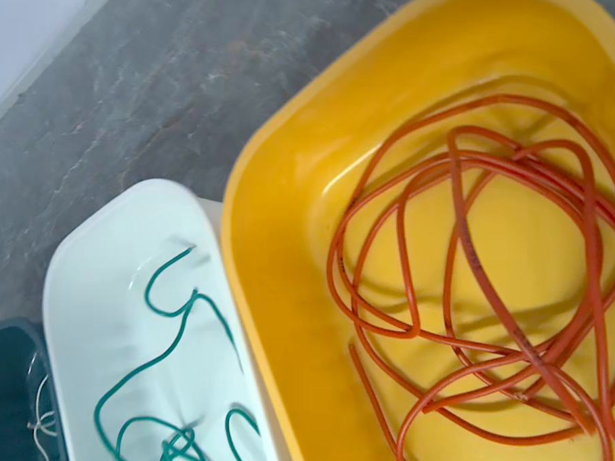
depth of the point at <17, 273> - 0.44 m.
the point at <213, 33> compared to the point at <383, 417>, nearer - The point at <383, 417>.
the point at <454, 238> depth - 0.22 m.
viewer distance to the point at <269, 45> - 0.28 m.
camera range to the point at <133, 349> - 0.33 m.
